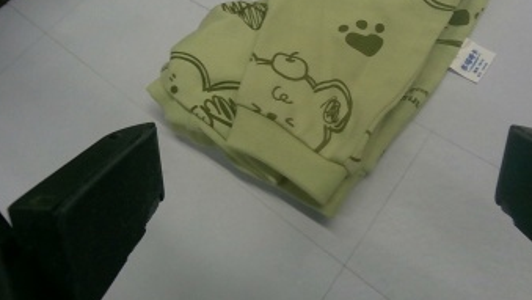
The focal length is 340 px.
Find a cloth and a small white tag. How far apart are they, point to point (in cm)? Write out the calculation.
Cloth: pixel (305, 73), depth ≈ 20.0 cm
Small white tag: pixel (473, 60), depth ≈ 21.6 cm
Difference across the image ≈ 10.8 cm
Depth difference = 21.6 − 20.0 = 1.6 cm
Distance = √(difference across the image² + depth difference²) = √(10.8² + 1.6²) = 10.9 cm
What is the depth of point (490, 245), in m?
0.174
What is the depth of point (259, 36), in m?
0.207
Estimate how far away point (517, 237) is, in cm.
17.3
